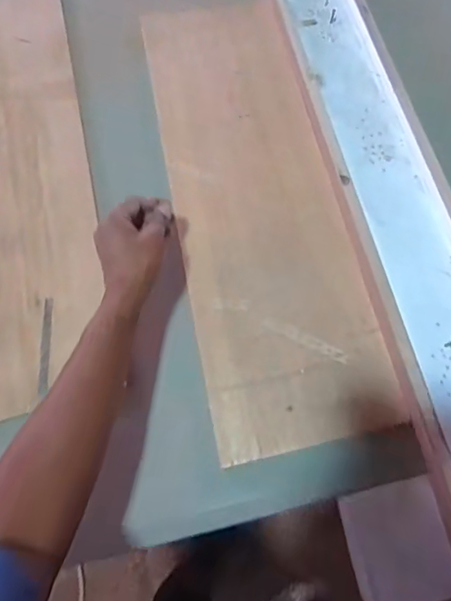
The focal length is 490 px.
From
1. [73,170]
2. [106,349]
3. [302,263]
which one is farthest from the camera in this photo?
[73,170]

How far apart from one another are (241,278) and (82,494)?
0.310m

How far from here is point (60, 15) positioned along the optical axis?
0.836 metres

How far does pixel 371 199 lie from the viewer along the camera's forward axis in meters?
0.672

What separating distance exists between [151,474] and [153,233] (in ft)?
0.878

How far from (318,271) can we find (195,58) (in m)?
0.413

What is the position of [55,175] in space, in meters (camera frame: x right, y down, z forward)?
(-0.247, -0.187, 0.726)

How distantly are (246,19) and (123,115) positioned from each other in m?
0.272

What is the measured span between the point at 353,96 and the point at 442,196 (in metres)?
0.217

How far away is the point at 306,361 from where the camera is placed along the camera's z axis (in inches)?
24.10

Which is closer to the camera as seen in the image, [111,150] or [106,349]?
[106,349]

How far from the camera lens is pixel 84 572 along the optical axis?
1.359 metres

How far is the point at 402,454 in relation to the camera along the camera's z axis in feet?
1.894

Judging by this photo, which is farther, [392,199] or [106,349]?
[392,199]

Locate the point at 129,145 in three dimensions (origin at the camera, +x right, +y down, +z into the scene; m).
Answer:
(-0.146, -0.239, 0.742)

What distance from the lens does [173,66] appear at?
0.762 metres

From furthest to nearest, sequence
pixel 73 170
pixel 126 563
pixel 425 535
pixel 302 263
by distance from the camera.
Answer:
1. pixel 126 563
2. pixel 73 170
3. pixel 302 263
4. pixel 425 535

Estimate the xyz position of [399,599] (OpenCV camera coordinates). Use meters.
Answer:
(0.183, 0.308, 0.542)

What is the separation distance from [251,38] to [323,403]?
594 mm

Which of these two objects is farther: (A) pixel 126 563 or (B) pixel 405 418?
(A) pixel 126 563

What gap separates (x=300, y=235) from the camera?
0.669m

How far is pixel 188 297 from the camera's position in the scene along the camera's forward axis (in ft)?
2.131

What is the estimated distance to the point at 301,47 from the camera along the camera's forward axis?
0.760 metres
